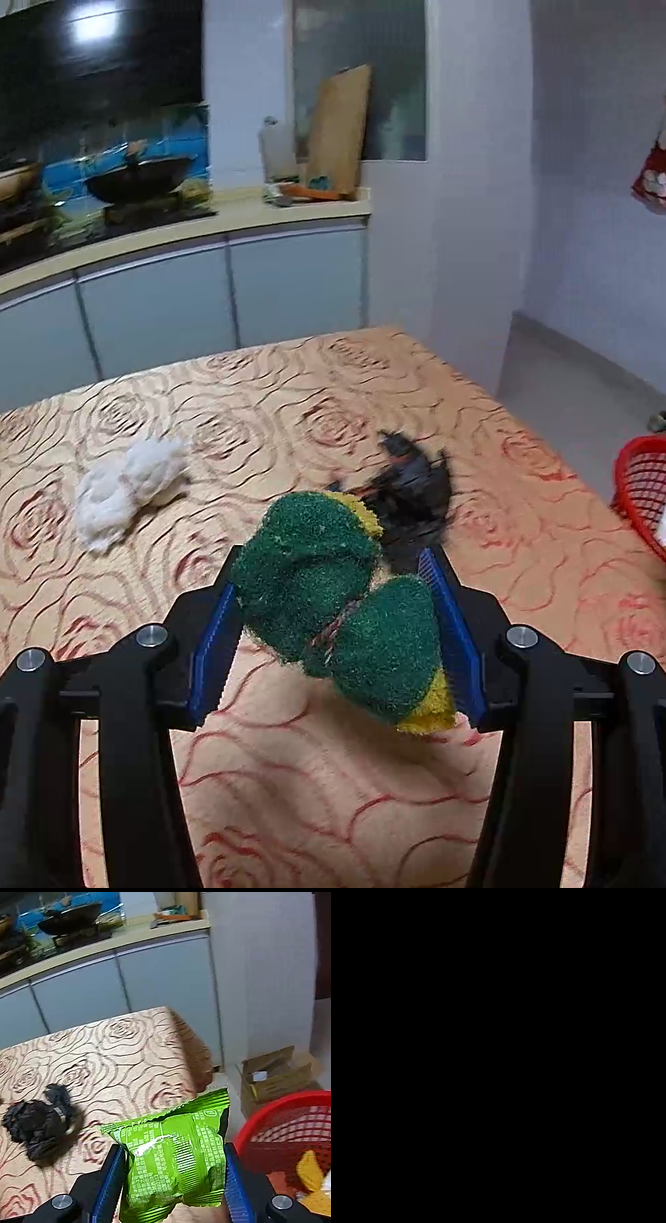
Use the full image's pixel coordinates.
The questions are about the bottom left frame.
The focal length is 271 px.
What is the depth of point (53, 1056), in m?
0.45
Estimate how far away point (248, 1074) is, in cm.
106.5
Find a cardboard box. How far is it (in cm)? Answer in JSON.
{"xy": [275, 1073], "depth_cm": 100.8}
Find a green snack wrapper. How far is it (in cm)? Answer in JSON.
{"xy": [174, 1153], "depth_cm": 10.3}
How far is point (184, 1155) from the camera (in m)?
0.10
